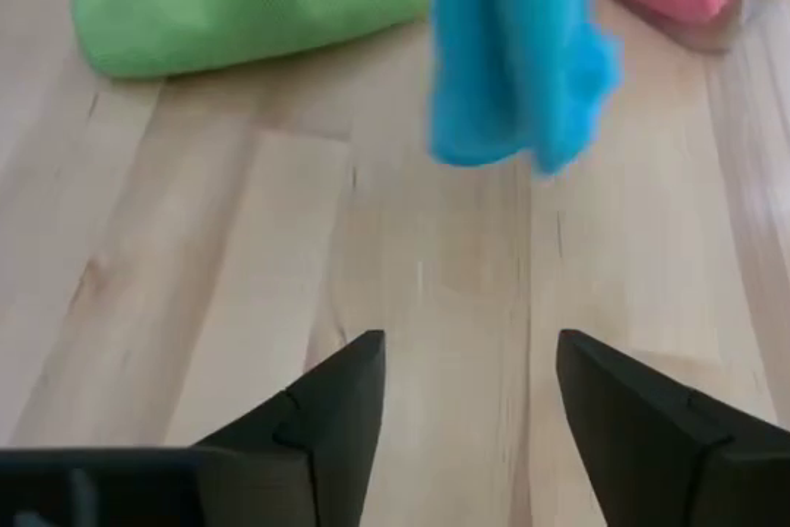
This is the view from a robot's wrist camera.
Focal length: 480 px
The blue towel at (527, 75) sits seven centimetres from the gripper's fingertips.
The green cloth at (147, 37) sits twenty-one centimetres from the gripper's fingertips.
